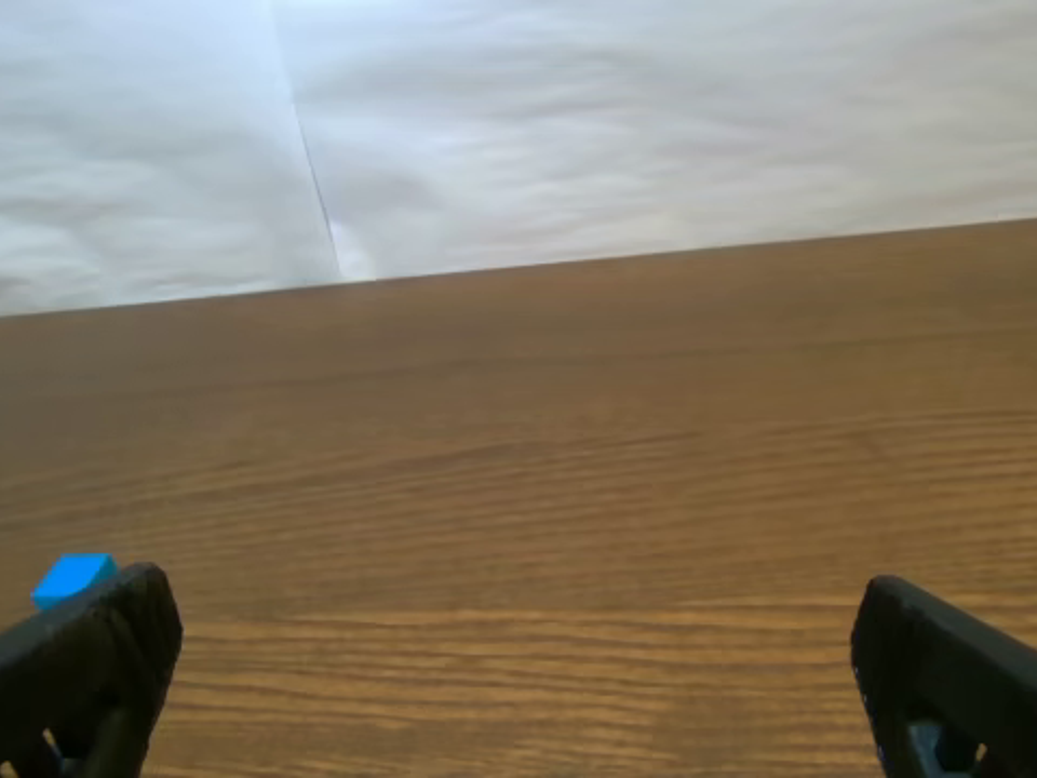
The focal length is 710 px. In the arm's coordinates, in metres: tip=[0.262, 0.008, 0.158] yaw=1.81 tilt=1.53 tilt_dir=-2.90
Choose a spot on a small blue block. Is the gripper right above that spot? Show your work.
Small blue block: at (78, 569)
Going straight down, the gripper lands: below the image
Offset right in the image ≈ -0.233 m
Offset up in the image ≈ 0.175 m
Image right, in the arm's axes = (cos(yaw), sin(yaw)) = (cos(1.81), sin(1.81)) = (-0.237, 0.972)
Image up, in the arm's axes = (-sin(yaw), cos(yaw)) = (-0.972, -0.237)
Move = offset right * image right + offset up * image up = -0.233 * (-0.237, 0.972) + 0.175 * (-0.972, -0.237) = (-0.115, -0.268) m
New position = tip + move = (0.262, 0.008) + (-0.115, -0.268) = (0.147, -0.260) m
Length of the move = sqrt((-0.115)^2 + (-0.268)^2) = 0.292 m
Lined up (within 0.02 m)? 0.292 >= 0.02, so no
